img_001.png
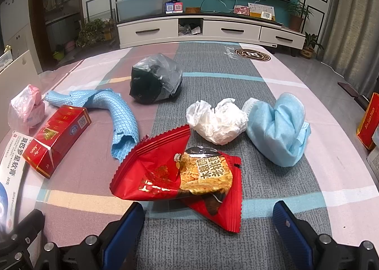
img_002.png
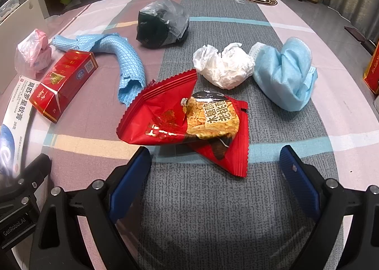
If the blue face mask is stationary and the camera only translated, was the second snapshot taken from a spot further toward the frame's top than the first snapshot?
no

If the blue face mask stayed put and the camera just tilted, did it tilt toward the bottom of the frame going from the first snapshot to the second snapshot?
yes

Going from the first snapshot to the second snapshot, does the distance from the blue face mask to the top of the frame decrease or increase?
decrease

